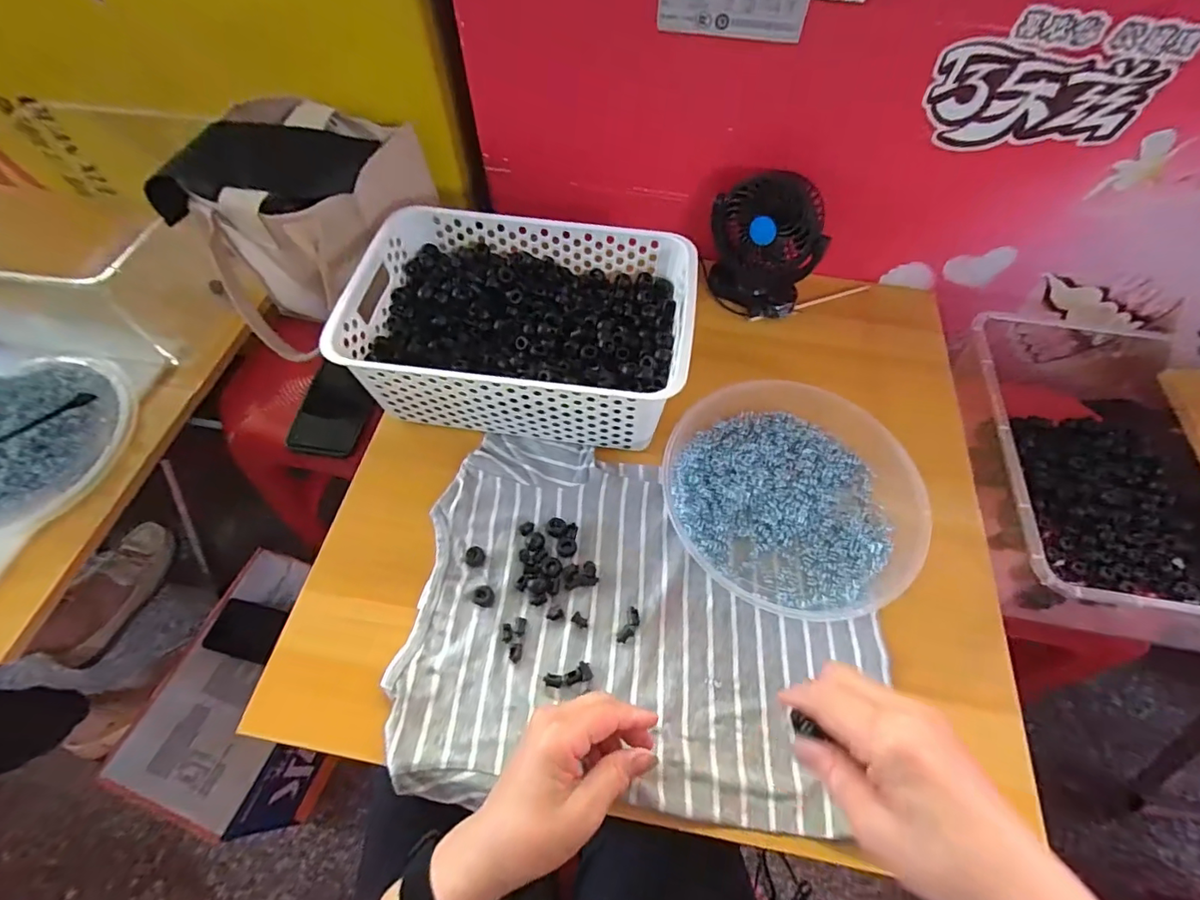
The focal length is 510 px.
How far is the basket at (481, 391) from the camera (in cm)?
51.0
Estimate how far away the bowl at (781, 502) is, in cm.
46.9
